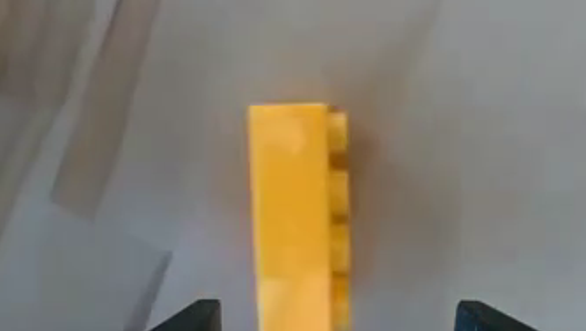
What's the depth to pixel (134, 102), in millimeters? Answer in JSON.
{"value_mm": 184}
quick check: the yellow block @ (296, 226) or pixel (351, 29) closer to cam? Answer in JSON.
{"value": "yellow block @ (296, 226)"}
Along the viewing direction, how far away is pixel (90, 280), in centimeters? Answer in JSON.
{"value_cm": 19.3}
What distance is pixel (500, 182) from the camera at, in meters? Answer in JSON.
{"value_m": 0.178}
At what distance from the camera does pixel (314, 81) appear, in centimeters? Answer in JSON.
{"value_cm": 17.9}
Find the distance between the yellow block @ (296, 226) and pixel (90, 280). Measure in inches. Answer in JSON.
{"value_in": 3.4}
